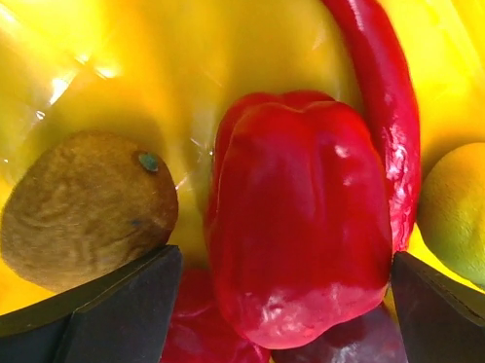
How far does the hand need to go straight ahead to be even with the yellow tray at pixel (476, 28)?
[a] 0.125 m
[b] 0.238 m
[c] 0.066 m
c
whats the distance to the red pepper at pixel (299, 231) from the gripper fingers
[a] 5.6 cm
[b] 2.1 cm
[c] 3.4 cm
c
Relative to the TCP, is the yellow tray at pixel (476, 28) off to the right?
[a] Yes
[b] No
a
